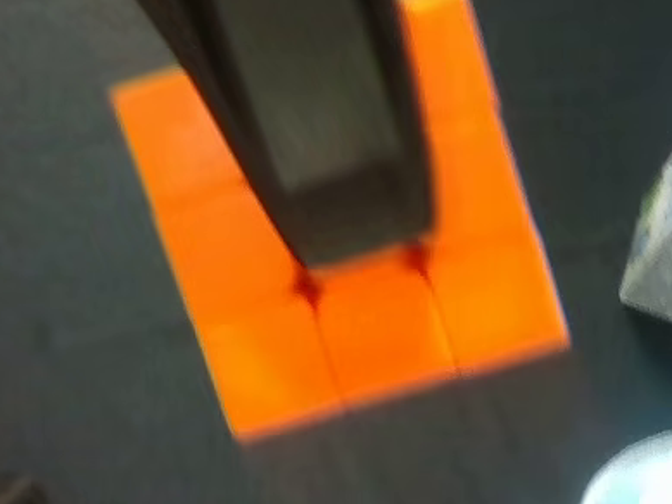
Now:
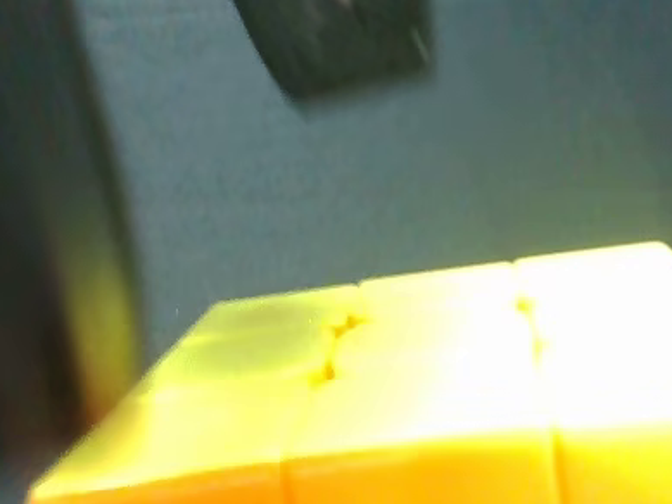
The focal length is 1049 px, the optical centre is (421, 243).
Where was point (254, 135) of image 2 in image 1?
hidden
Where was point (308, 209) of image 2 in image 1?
hidden
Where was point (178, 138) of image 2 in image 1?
hidden
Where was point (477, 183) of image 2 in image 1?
hidden
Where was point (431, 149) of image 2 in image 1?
hidden
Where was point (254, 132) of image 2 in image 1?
hidden
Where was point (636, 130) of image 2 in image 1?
[529, 63]
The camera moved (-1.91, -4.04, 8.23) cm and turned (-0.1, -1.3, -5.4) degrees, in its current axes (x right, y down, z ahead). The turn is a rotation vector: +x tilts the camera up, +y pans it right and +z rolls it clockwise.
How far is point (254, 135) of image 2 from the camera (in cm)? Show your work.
Match in image 1: hidden, so can't triangulate
Depth ≈ 43.7 cm
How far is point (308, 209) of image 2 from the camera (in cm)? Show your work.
Match in image 1: hidden, so can't triangulate
Depth ≈ 42.4 cm
